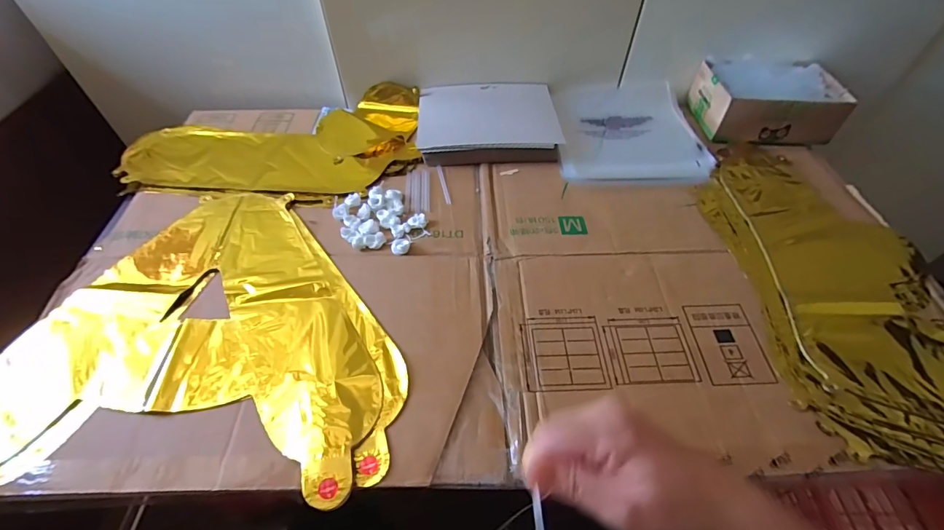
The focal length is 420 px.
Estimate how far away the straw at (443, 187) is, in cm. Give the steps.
Edges: (438, 165), (449, 205)
Physical size ≈ 5.6 cm
Apparent size = sqrt((449 - 438)^2 + (205 - 165)^2) = 41 px
Distance = focal length * physical size / apparent size = 420 * 5.6 / 41 = 57.4 cm
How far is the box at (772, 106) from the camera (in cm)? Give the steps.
Edges: (687, 99), (857, 103)
Physical size ≈ 26.2 cm
Apparent size = sqrt((857 - 687)^2 + (103 - 99)^2) = 170 px
Distance = focal length * physical size / apparent size = 420 * 26.2 / 170 = 64.7 cm
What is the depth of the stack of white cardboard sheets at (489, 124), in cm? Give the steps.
Edges: (416, 131), (560, 125)
Physical size ≈ 21.7 cm
Apparent size = sqrt((560 - 416)^2 + (131 - 125)^2) = 144 px
Distance = focal length * physical size / apparent size = 420 * 21.7 / 144 = 63.3 cm
